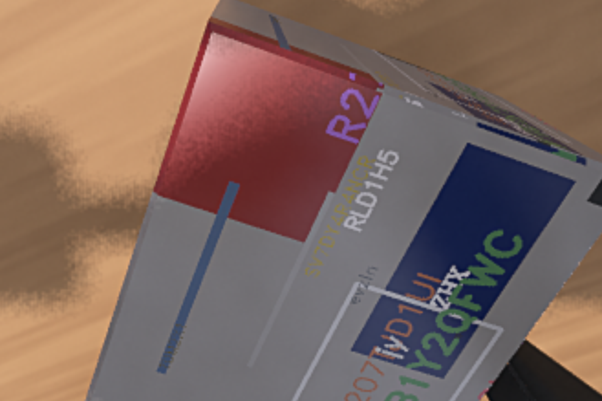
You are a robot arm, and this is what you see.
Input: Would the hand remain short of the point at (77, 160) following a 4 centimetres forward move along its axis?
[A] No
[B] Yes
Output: A
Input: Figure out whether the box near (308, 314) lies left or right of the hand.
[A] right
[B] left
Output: A
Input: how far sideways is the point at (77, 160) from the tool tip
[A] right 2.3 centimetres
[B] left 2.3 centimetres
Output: B
